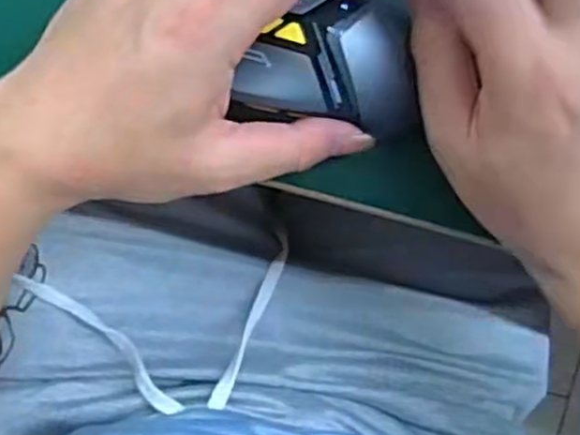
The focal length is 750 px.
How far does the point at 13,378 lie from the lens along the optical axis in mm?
473

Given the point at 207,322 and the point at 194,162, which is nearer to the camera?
the point at 194,162

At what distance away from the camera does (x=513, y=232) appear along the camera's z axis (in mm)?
290

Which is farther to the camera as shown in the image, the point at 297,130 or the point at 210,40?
the point at 297,130

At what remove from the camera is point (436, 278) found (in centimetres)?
47.0

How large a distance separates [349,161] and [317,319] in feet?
0.506

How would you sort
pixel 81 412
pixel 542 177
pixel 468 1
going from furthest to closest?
1. pixel 81 412
2. pixel 542 177
3. pixel 468 1

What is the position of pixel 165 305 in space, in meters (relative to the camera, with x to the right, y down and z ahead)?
(-0.076, 0.052, 0.470)

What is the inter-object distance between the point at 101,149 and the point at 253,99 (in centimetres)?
6.3

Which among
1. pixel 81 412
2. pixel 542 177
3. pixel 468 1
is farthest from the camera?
pixel 81 412

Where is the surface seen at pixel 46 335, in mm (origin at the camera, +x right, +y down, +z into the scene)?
(-146, 69, 466)

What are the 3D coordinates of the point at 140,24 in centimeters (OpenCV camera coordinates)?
(-5.2, -6.7, 25.5)

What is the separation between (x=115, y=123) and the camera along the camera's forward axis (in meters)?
0.260

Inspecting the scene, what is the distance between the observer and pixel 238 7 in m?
0.252

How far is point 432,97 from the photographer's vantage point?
0.285 metres

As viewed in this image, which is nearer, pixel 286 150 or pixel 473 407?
pixel 286 150

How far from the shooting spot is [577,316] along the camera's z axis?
306 millimetres

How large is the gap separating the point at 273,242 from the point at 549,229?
23.1cm

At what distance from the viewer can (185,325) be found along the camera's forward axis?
466 mm

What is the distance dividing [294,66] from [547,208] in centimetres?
10.9

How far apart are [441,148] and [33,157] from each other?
0.151 metres

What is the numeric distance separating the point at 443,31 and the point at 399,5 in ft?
0.086

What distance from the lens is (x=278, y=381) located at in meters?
0.438
